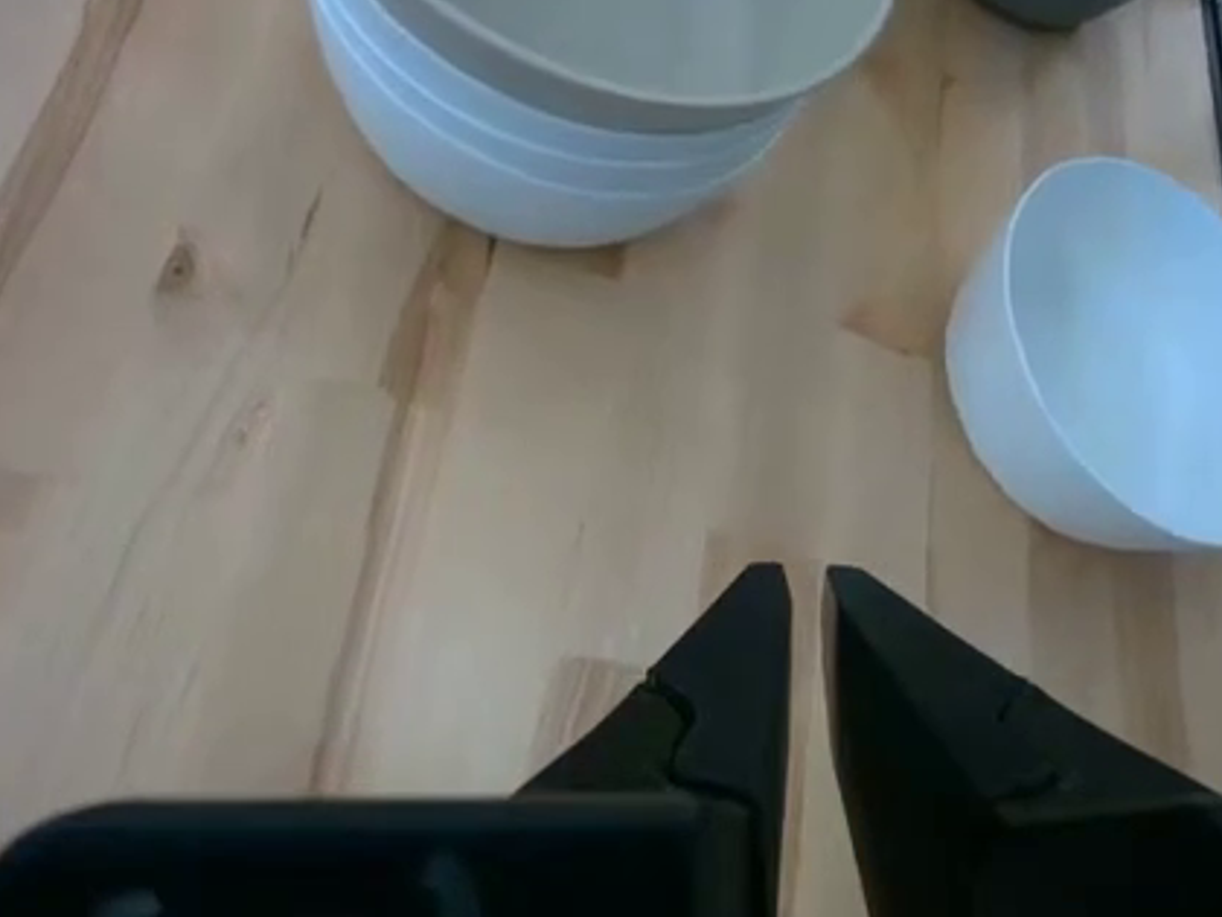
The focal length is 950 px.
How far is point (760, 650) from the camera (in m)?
0.080
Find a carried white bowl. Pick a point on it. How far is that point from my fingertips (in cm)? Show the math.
Where the fingertips would meet: at (808, 605), depth ≈ 11.0 cm
Carried white bowl: at (659, 18), depth ≈ 32.5 cm
Ahead = object depth - fingertip depth = 32.5 - 11.0 = 21.5 cm
Right of the fingertips ≈ -3.2 cm
Down from the fingertips ≈ -16.5 cm
Distance = √(ahead² + right² + down²) = √(21.5² + (-3.2)² + (-16.5)²) = 27.3 cm
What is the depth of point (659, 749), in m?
0.063
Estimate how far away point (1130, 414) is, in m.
0.409
